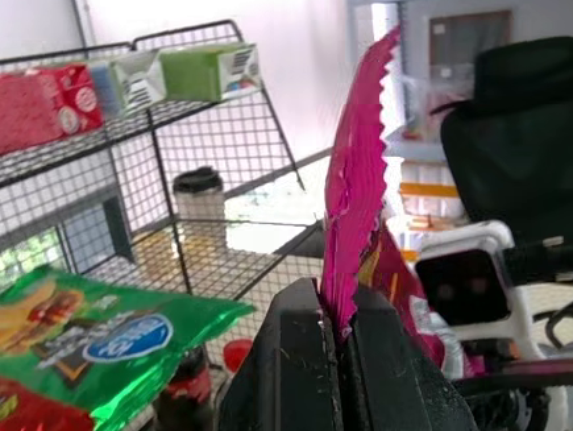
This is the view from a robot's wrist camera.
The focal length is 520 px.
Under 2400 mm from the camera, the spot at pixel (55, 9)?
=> Yes.
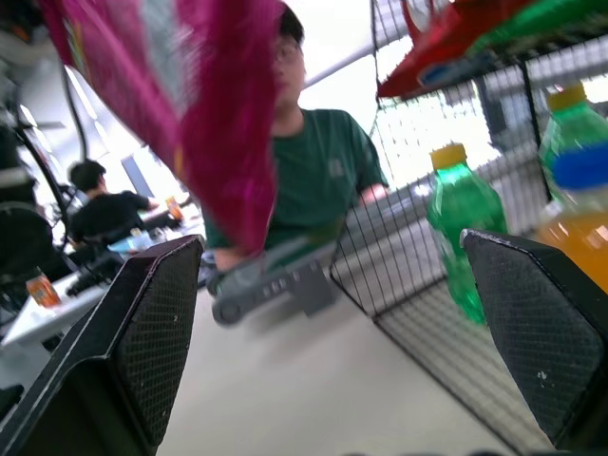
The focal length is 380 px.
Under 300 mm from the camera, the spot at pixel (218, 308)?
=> No.
